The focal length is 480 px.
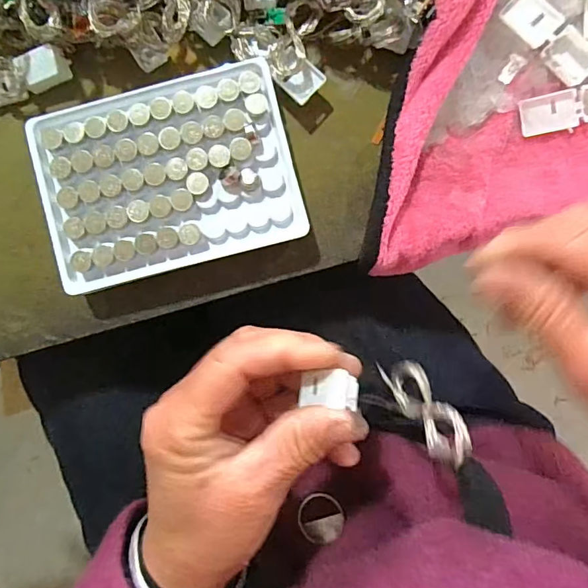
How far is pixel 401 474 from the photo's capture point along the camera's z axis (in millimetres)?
303

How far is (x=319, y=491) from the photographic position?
33.0cm

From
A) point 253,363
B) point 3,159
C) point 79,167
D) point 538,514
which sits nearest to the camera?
point 253,363

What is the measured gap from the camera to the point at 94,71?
256 mm

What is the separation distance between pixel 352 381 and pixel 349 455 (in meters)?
0.04

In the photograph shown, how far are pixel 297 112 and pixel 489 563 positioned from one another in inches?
9.20

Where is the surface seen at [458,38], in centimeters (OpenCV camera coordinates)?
(8.2, -12.8, 23.1)

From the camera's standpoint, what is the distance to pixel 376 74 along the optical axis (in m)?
0.26

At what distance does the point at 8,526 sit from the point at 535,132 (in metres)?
1.33

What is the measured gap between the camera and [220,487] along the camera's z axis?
0.708 ft

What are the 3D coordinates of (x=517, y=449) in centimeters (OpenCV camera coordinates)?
(15.1, 10.3, 34.1)

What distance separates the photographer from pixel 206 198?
242 millimetres

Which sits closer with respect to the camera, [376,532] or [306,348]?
[306,348]

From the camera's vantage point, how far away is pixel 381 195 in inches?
9.81

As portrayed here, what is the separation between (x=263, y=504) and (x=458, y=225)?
0.17 m

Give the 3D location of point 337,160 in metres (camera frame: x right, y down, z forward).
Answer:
(0.024, -0.075, 0.261)

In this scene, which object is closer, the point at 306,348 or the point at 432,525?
the point at 306,348

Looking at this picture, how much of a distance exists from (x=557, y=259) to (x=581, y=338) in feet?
0.11

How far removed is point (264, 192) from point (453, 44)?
12.0cm

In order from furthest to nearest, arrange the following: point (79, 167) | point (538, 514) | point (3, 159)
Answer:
point (538, 514)
point (3, 159)
point (79, 167)

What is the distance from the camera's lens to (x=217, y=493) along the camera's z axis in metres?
0.21

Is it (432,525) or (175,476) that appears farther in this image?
(432,525)

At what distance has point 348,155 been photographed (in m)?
0.26
